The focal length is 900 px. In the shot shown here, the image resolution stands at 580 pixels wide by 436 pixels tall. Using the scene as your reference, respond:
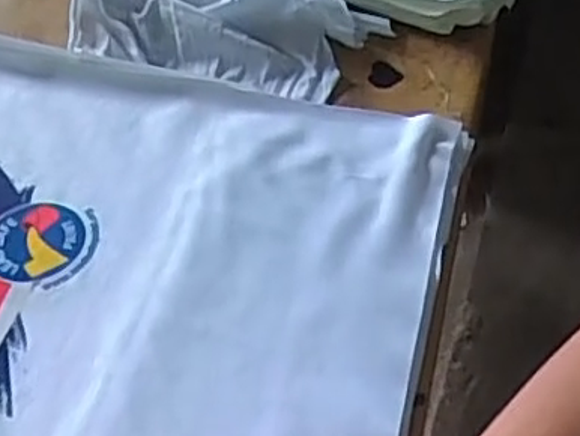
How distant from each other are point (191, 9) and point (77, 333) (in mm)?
339

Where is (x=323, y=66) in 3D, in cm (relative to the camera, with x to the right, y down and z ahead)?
(3.1, -13.7, 81.0)

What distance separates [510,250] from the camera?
1514mm

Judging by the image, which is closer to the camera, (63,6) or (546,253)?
(63,6)

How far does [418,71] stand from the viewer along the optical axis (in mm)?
818

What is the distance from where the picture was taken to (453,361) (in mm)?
1397

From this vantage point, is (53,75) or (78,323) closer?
(78,323)

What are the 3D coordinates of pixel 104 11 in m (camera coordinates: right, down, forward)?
(-0.172, -0.192, 0.835)

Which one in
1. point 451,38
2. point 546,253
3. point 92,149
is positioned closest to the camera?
point 92,149

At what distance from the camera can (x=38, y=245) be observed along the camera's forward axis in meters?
0.692

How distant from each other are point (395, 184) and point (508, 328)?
0.813 meters

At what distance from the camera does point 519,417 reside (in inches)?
16.05

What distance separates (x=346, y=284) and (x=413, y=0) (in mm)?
326

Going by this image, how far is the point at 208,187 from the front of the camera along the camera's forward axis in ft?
2.365

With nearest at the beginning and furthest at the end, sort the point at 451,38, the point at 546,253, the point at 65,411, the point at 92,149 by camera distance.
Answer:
the point at 65,411 → the point at 92,149 → the point at 451,38 → the point at 546,253

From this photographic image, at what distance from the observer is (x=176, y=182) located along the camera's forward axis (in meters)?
0.732

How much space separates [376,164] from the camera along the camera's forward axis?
72.5 cm

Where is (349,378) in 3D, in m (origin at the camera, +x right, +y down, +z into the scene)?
(0.040, 0.107, 0.614)

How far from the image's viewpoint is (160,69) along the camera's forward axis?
808 millimetres

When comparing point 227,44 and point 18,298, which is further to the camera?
point 227,44

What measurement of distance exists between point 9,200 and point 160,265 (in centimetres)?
13.8

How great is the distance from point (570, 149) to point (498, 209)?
0.227 meters

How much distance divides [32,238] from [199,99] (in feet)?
0.596
